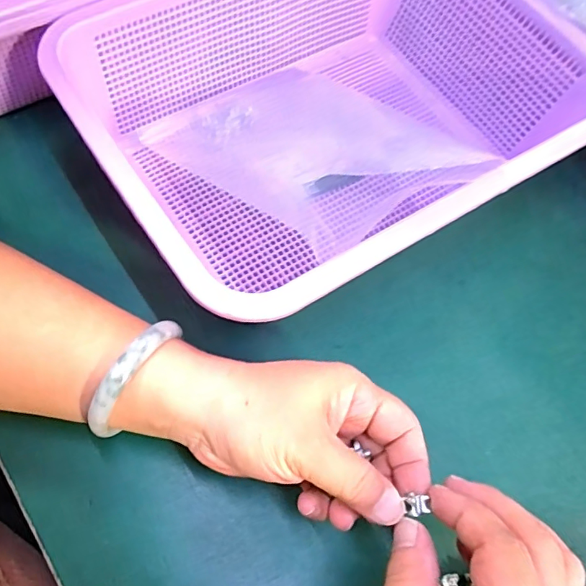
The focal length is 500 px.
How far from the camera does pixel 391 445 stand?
239 millimetres

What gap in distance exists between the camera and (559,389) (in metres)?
0.330

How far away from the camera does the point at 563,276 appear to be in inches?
14.78

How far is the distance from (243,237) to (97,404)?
167 mm

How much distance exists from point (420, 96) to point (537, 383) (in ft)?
0.803

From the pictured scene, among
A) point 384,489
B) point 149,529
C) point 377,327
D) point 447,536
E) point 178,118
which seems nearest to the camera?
point 384,489

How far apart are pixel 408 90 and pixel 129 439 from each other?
0.351 metres

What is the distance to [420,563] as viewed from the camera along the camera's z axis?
20.0 centimetres

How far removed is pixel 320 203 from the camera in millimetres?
365

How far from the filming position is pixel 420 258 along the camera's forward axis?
357 millimetres

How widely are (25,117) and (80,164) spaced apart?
6.8 centimetres

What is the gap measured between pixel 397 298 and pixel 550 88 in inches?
6.92

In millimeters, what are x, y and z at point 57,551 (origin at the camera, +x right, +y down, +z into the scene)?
(-122, 135, 230)

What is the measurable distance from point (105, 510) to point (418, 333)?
22.0 centimetres

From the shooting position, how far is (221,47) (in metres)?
0.376

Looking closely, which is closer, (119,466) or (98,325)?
(98,325)

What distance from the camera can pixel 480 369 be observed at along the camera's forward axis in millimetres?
328

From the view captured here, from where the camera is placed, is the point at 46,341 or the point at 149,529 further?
the point at 149,529

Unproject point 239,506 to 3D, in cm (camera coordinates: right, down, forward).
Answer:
(-3.0, 11.9, 26.0)

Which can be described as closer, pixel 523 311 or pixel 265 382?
pixel 265 382

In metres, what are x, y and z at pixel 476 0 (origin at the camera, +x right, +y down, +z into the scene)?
(0.126, -0.203, 0.404)

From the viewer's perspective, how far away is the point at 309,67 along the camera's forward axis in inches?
16.71

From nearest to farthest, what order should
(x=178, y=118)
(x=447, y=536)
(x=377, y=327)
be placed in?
1. (x=447, y=536)
2. (x=377, y=327)
3. (x=178, y=118)
